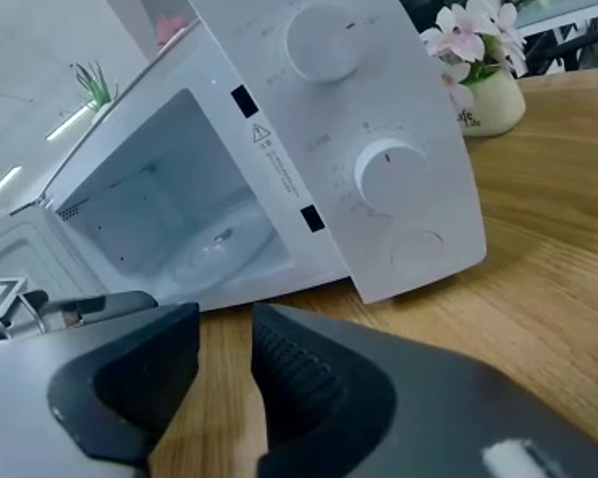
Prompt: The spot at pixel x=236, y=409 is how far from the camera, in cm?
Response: Somewhere near 17.4cm.

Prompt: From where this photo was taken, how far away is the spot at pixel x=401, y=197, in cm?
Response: About 12.7cm.

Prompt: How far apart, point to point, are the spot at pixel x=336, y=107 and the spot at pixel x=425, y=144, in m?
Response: About 0.053m apart.

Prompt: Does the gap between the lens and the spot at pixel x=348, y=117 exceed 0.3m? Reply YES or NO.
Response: NO

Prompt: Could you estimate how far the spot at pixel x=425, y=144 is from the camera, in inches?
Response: Roughly 5.0in.

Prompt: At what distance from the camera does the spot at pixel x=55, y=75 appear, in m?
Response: 1.936m or so.

